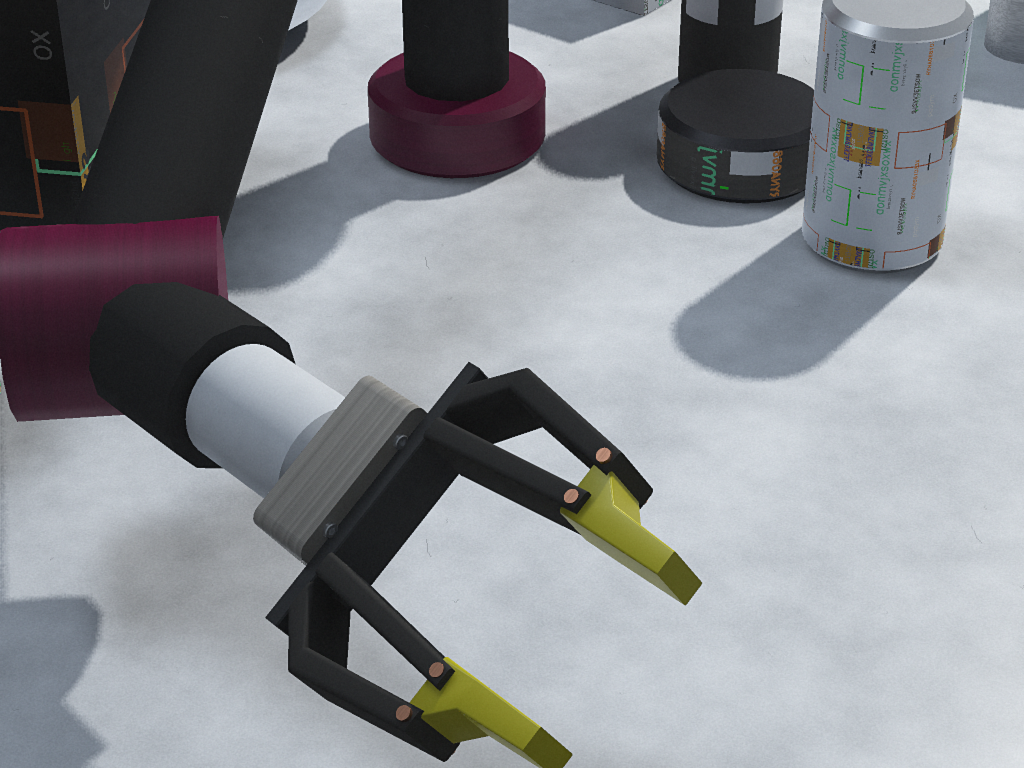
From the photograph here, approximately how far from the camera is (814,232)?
94.3 centimetres

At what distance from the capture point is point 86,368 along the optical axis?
2.270 ft

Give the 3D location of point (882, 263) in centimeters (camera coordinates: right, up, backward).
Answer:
(16.9, 5.5, -93.1)

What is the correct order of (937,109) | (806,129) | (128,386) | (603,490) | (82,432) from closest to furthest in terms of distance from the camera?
(603,490)
(128,386)
(82,432)
(937,109)
(806,129)

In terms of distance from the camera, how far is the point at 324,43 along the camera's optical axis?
1.15 metres

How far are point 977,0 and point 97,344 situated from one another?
2.248 ft

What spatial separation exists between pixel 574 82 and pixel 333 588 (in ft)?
1.82

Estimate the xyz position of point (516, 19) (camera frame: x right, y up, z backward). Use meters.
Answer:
(0.003, 0.209, -1.171)

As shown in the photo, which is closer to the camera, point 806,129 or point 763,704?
point 763,704

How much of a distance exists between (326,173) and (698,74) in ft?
0.64

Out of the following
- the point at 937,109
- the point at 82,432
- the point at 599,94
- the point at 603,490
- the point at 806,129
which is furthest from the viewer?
the point at 599,94

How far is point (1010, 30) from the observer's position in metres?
1.11

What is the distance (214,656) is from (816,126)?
0.38 metres

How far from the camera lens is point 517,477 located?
591 mm

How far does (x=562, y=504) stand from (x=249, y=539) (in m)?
0.23

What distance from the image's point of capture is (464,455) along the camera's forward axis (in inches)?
23.80

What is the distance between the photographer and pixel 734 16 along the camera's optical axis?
1046mm

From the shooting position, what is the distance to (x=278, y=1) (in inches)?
30.54

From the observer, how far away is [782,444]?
0.83 metres

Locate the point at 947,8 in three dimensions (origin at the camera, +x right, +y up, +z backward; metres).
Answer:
(0.189, 0.163, -0.887)

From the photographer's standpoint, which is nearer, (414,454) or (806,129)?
(414,454)

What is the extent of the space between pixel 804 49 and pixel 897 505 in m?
0.41
